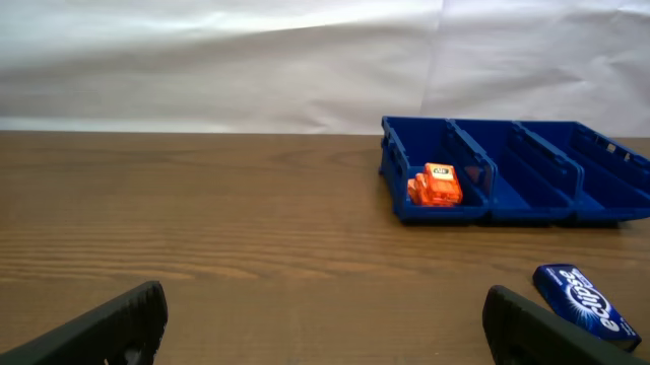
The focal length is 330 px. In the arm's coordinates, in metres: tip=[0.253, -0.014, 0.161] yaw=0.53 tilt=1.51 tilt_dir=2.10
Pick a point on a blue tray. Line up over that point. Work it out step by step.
Blue tray: at (544, 172)
Spot straight below the gripper: below the image
Offset right in the image ≈ 0.272 m
Offset up in the image ≈ 0.317 m
Image right, in the arm's axes = (cos(yaw), sin(yaw)) = (cos(0.53), sin(0.53)) = (0.863, 0.506)
Image up, in the arm's axes = (-sin(yaw), cos(yaw)) = (-0.506, 0.863)
Move = offset right × image right + offset up × image up = 0.272 × (0.863, 0.506) + 0.317 × (-0.506, 0.863) = (0.074, 0.411) m
Goal = tip + move = (0.253, -0.014) + (0.074, 0.411) = (0.327, 0.397) m
Distance to move = √(0.074² + 0.411²) = 0.418 m
Lined up to begin with (within 0.02 m)? 0.418 ≥ 0.02, so no
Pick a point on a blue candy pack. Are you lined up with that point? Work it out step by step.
Blue candy pack: at (576, 300)
Spot straight below the gripper: below the image
Offset right in the image ≈ 0.214 m
Offset up in the image ≈ 0.134 m
Image right, in the arm's axes = (cos(yaw), sin(yaw)) = (cos(0.53), sin(0.53)) = (0.863, 0.506)
Image up, in the arm's axes = (-sin(yaw), cos(yaw)) = (-0.506, 0.863)
Move = offset right × image right + offset up × image up = 0.214 × (0.863, 0.506) + 0.134 × (-0.506, 0.863) = (0.117, 0.224) m
Goal = tip + move = (0.253, -0.014) + (0.117, 0.224) = (0.370, 0.210) m
Distance to move = √(0.117² + 0.224²) = 0.253 m
Lined up (within 0.02 m)? 0.253 ≥ 0.02, so no
